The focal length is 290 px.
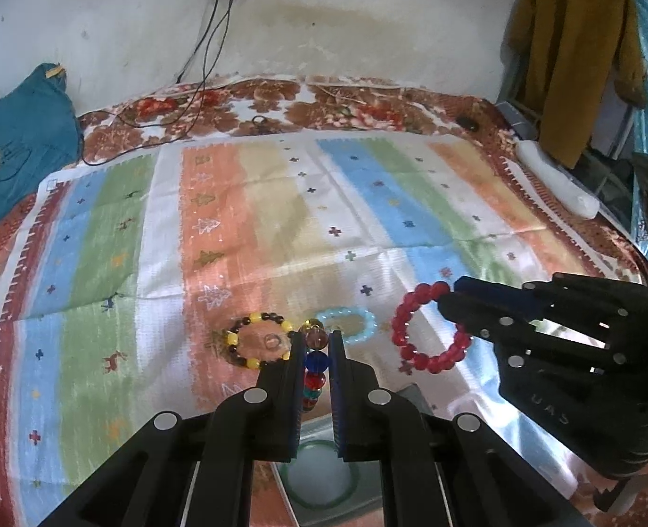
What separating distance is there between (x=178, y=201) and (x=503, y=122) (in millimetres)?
1202

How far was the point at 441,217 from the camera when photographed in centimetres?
52.2

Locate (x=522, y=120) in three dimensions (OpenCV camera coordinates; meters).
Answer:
(0.863, -0.622, 0.926)

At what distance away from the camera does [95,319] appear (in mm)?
279

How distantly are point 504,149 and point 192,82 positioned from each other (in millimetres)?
1129

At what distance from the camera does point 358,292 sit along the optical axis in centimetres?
37.5

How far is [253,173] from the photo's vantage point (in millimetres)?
529

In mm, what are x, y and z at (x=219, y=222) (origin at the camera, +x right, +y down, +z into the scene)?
(-162, -65, 429)

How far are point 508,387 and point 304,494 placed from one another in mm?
216

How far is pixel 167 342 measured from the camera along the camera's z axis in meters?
0.286

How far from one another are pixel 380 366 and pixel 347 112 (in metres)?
0.748

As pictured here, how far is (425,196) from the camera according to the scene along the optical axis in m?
0.564

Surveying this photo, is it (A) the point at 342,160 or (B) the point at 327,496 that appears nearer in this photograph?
(B) the point at 327,496

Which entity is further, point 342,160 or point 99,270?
point 342,160

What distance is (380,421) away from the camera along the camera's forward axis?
0.068m

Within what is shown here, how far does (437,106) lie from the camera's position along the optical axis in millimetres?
922

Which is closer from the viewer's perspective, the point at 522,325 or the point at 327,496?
the point at 522,325

